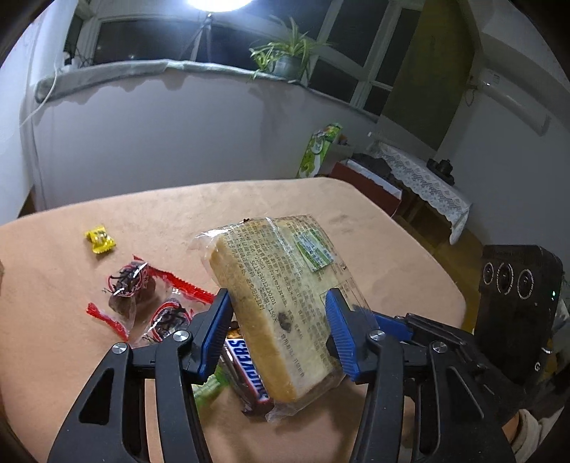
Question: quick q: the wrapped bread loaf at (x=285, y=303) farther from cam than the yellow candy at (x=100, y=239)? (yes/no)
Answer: No

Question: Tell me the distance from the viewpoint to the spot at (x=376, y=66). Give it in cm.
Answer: 153.9 centimeters

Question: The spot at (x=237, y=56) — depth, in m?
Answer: 0.538 meters

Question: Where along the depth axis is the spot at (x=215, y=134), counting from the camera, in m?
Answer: 0.663 meters

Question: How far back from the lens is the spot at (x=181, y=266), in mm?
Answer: 203 millimeters

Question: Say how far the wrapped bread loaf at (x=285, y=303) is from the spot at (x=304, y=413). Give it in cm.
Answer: 10.6 centimeters

